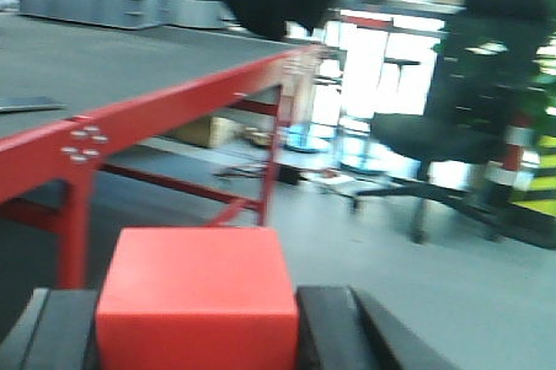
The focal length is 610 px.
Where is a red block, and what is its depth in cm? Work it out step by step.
Position in the image: (197, 315)
Edges: (100, 349), (295, 349)
Size in pixels = 295 - 100 = 195 px
Actual size ≈ 3.3 cm
Depth = focal length · actual size / size in pixels = 610 · 3.3 / 195 = 10.3 cm
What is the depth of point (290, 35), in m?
2.611
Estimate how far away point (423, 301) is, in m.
2.268
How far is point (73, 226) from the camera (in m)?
1.238
